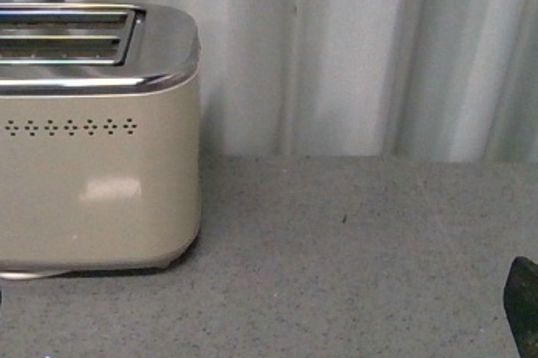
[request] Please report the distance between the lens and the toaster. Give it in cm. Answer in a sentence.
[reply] Its depth is about 42.2cm.
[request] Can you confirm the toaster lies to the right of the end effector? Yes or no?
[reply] No
